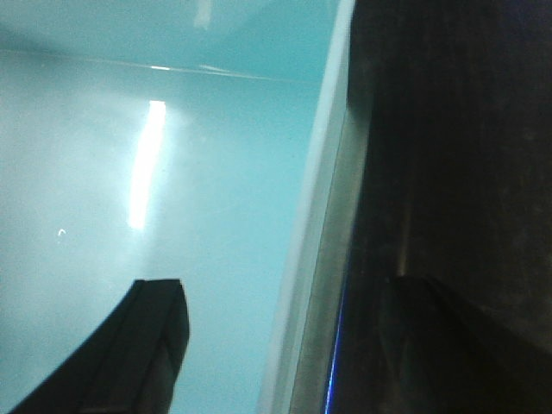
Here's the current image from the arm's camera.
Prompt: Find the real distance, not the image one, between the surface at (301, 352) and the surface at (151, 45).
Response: 17.3 cm

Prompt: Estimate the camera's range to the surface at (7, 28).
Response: 23.8 cm

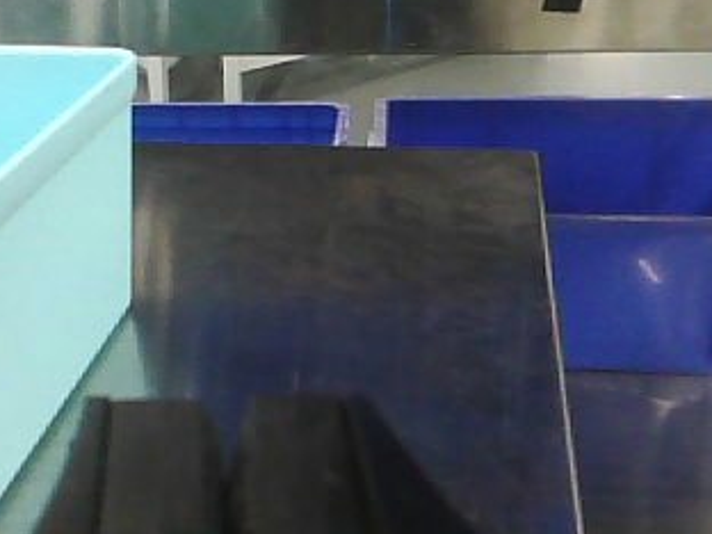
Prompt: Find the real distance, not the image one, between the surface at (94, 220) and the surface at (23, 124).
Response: 6.1 cm

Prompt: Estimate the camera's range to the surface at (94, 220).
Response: 38.1 cm

